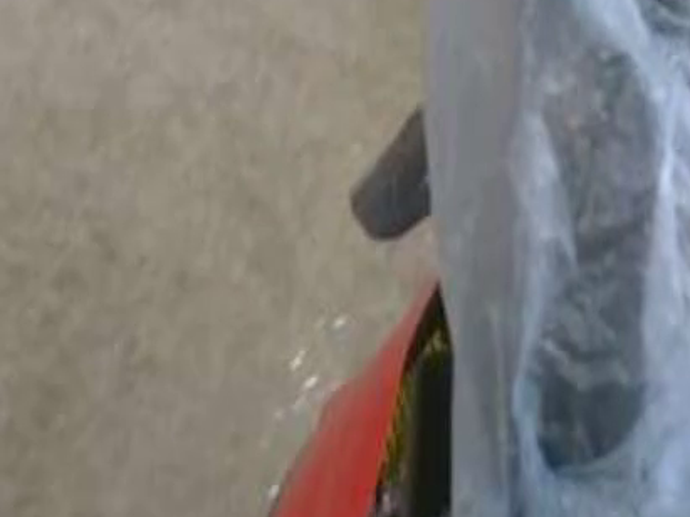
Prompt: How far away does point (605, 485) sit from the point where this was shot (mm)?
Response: Point (605, 485) sits about 87 millimetres away.

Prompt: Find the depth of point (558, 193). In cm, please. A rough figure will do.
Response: Roughly 9 centimetres from the viewpoint.

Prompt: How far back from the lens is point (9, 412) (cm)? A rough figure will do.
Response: Close to 45 centimetres.

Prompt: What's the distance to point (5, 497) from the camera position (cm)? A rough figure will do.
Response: That's 43 centimetres.

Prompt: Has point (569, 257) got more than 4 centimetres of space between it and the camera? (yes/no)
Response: Yes

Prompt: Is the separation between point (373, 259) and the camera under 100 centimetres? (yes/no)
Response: Yes

